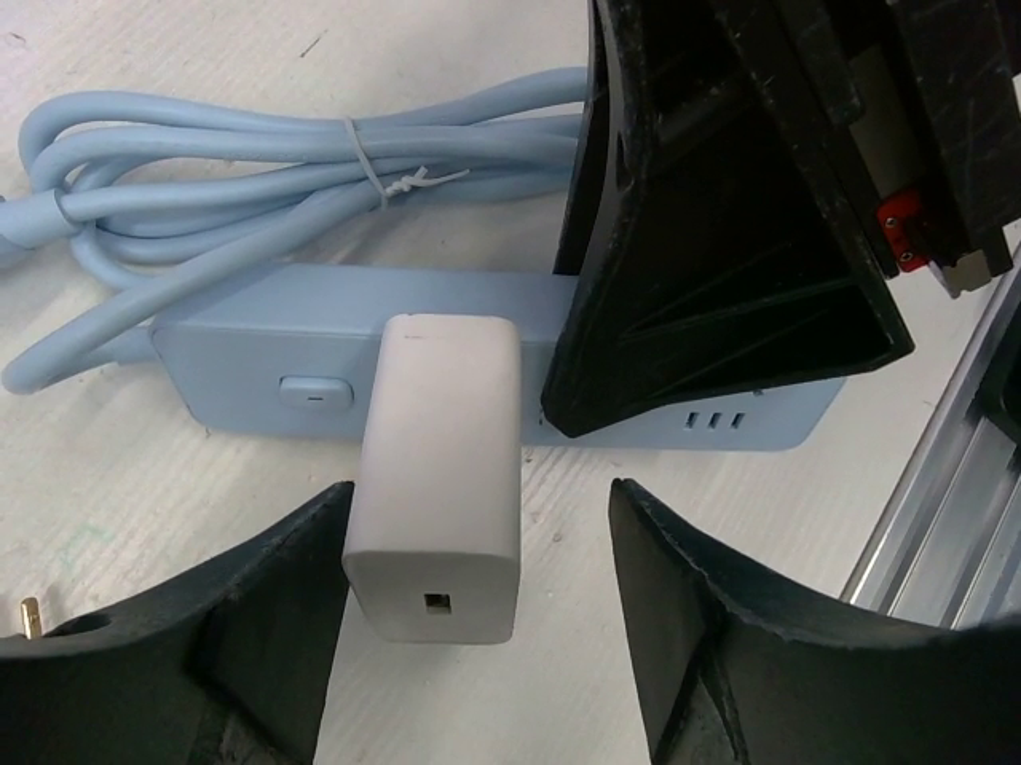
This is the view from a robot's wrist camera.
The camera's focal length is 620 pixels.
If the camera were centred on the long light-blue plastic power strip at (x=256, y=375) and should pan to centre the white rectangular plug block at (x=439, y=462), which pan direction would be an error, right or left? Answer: left
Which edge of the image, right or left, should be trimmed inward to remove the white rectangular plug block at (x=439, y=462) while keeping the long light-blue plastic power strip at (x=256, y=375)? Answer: right
